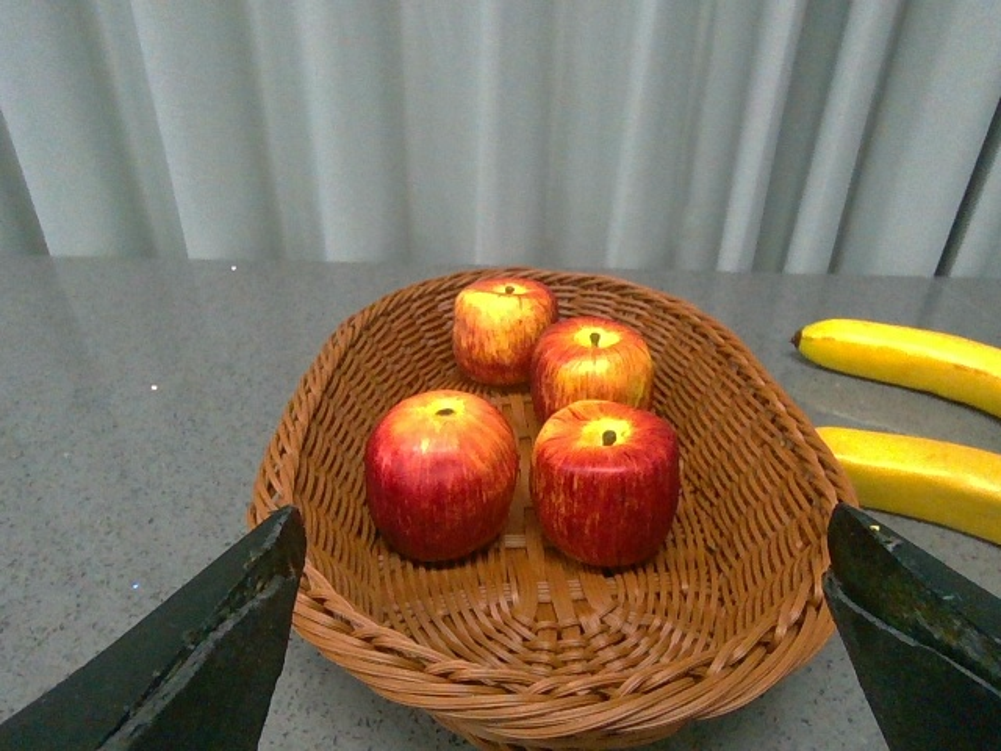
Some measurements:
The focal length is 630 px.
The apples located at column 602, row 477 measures 6 cm across.
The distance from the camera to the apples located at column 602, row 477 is 25 cm.
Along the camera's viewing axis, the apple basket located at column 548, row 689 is 17 cm out.
